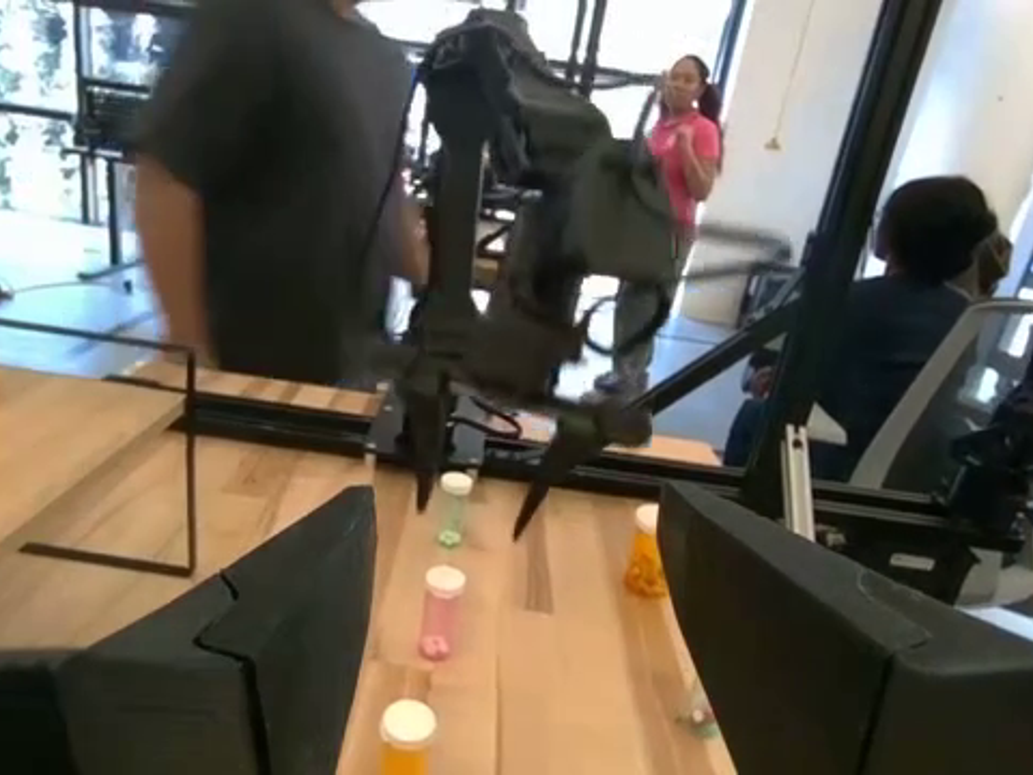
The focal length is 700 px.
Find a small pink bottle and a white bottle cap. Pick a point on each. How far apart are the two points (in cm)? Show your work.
Small pink bottle: pixel (442, 578), depth ≈ 47.2 cm
White bottle cap: pixel (409, 720), depth ≈ 35.1 cm
Gap across the image ≈ 4.3 cm
Depth gap = 47.2 − 35.1 = 12.1 cm
Straight-line distance = √(gap across the image² + depth gap²) = √(4.3² + 12.1²) = 12.8 cm
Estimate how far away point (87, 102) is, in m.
4.006
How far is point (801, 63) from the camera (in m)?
4.493
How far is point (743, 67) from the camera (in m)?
4.545
